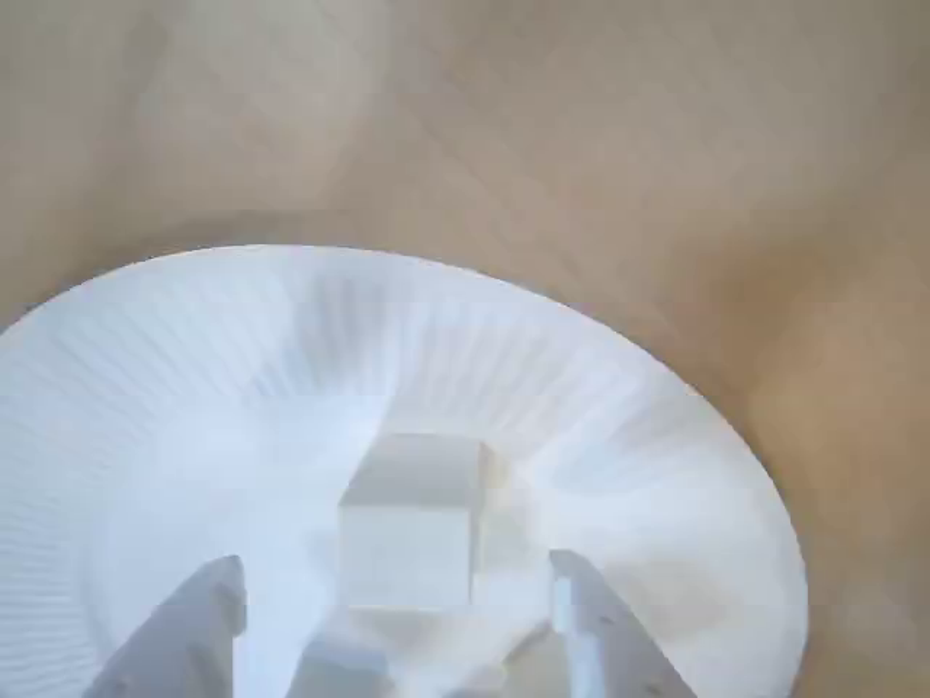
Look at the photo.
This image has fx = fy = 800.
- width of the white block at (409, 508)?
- 0.8 in
